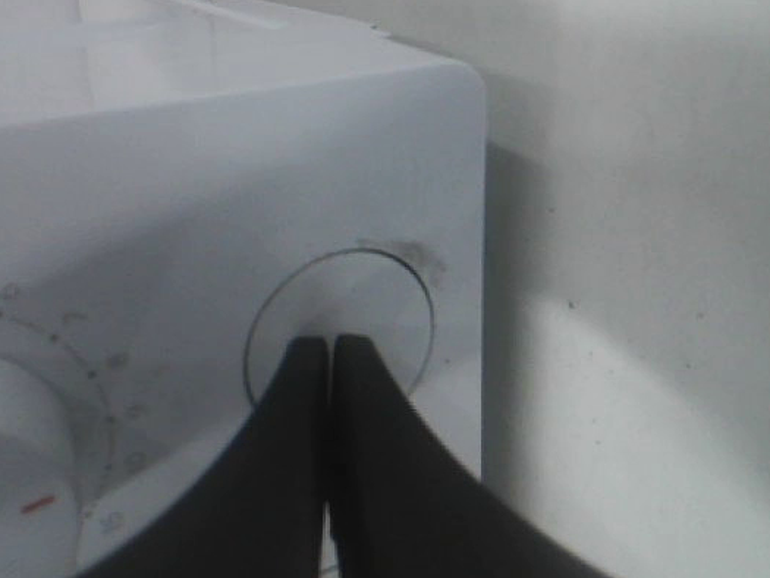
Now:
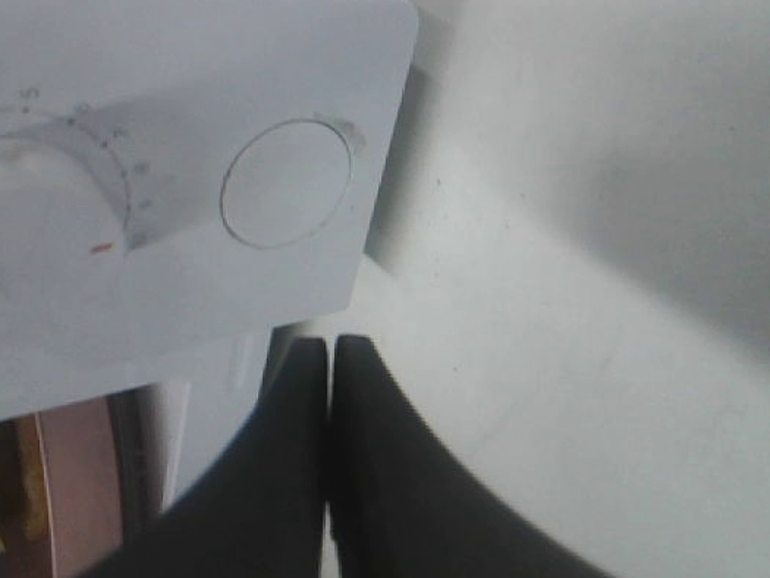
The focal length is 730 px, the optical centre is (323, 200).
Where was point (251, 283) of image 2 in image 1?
hidden
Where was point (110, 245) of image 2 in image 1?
[52, 498]
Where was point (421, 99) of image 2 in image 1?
[523, 192]
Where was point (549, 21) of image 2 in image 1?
[679, 44]
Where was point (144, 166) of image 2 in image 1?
[120, 358]
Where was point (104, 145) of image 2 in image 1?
[55, 339]
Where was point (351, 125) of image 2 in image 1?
[418, 247]
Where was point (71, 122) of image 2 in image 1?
out of view
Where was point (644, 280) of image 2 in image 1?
out of view
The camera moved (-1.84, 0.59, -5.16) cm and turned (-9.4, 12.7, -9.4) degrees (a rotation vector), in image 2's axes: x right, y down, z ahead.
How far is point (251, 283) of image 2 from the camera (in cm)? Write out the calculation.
Match in image 1: hidden, so can't triangulate
Estimated depth ≈ 18.9 cm
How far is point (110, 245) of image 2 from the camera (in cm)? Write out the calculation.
Match in image 1: (52, 498)
Lens distortion: small
Corrected for the turn = (52, 498) rotated by (9.4, -12.7, 9.4) degrees = (-173, 329)
Shift in x = -173 - 110 = -283 px
Pixels from centre = -173 - 323 = -496 px
Depth = (focal length × move right - pixels from centre × move ahead) / shift = (730 × (-1.84) - (-496) × (-5.16)) / (-283) = (-1343.2 - 2559.36) / (-283) = -3902.56 / (-283) = 13.8 cm
